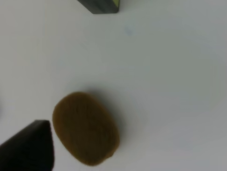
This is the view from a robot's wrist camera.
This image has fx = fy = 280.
### Looking at the picture, what's the actual width of the kiwi @ (86, 129)?
Options: 3.8 cm | 5.7 cm
5.7 cm

### Actual length of the kiwi @ (86, 129), please.
Options: 3.8 cm | 1.8 cm | 8.0 cm
8.0 cm

### distance camera the kiwi @ (86, 129)
Options: 29.6 cm | 50.2 cm | 144.0 cm | 85.0 cm
29.6 cm

